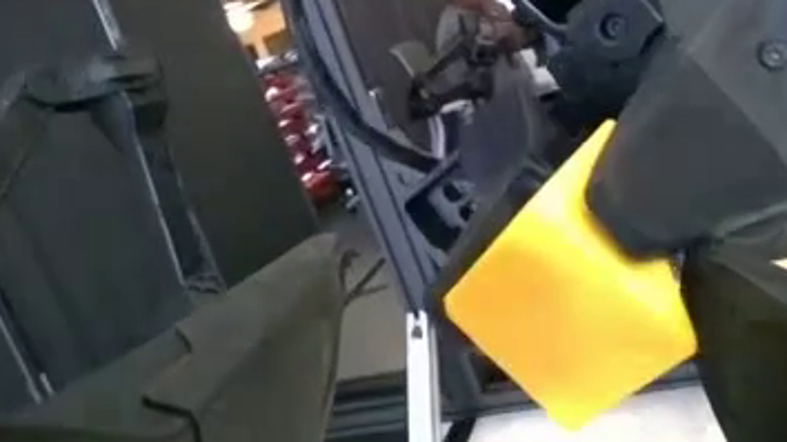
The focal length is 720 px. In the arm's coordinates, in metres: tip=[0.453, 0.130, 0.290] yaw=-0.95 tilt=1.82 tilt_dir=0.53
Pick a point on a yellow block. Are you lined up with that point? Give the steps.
Yellow block: at (574, 296)
Going straight down, the gripper lands at: (553, 402)
Error right in the image ~ 0.008 m
Error up in the image ~ -0.003 m
Image right, in the arm's axes = (cos(yaw), sin(yaw)) = (cos(-0.95), sin(-0.95)) = (0.582, -0.813)
Image up, in the arm's axes = (-sin(yaw), cos(yaw)) = (0.813, 0.582)
Move = error right * image right + error up * image up = 0.008 * (0.582, -0.813) + (-0.003) * (0.813, 0.582) = (0.002, -0.008) m
Target = tip + move = (0.453, 0.130) + (0.002, -0.008) = (0.455, 0.122) m
Distance to move = sqrt(0.002**2 + (-0.008)**2) = 0.008 m
Lined up (within 0.02 m)? 0.008 < 0.02, so yes
